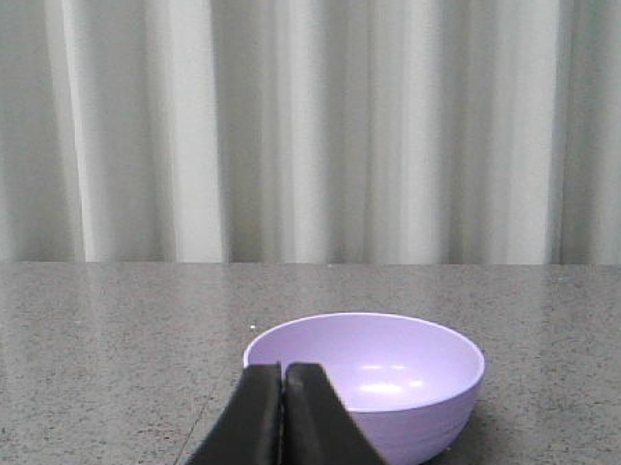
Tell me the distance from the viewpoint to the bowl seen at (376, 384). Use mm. I'd say 441 millimetres.
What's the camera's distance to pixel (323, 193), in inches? That's 30.9 inches.
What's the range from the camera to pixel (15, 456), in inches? Estimated at 15.9 inches.
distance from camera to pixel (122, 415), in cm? I'd say 44.8 centimetres.
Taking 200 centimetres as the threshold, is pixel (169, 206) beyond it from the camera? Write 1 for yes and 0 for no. 0
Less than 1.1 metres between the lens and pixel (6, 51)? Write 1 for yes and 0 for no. 1
